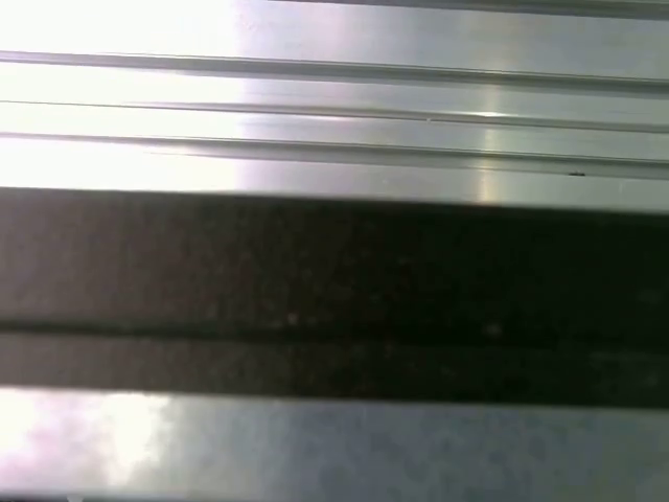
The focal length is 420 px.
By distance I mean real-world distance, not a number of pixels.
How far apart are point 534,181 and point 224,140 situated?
0.503 ft

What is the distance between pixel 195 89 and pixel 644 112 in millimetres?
219

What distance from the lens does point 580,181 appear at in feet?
0.663

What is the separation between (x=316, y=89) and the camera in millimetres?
201

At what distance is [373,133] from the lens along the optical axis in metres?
0.203

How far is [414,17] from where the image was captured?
20.1 cm

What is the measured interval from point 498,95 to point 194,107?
5.83 inches

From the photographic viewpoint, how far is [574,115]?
0.657ft

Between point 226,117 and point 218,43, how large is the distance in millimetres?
36

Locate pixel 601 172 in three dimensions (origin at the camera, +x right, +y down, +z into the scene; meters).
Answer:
(0.133, -0.041, 0.202)

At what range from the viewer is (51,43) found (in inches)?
7.90

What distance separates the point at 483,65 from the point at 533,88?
27 millimetres

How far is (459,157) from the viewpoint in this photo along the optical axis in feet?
0.667

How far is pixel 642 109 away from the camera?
200mm

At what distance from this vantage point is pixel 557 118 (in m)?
0.201

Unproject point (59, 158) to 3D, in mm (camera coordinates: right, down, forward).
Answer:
(-135, -48, 203)

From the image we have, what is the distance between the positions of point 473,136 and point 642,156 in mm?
84

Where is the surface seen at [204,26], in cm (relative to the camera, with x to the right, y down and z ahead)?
(-6.3, -11.2, 20.1)
